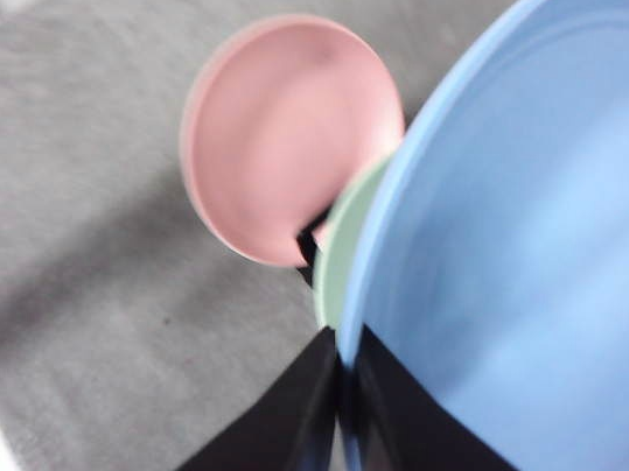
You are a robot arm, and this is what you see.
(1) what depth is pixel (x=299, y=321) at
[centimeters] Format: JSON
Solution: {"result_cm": 46.5}
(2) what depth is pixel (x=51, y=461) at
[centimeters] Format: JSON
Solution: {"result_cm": 43.7}
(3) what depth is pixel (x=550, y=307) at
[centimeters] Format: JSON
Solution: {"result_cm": 17.0}
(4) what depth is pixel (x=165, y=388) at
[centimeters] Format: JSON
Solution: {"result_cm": 45.3}
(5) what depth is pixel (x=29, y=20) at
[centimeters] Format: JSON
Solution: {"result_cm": 69.9}
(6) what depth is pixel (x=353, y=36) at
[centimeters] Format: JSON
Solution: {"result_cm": 40.5}
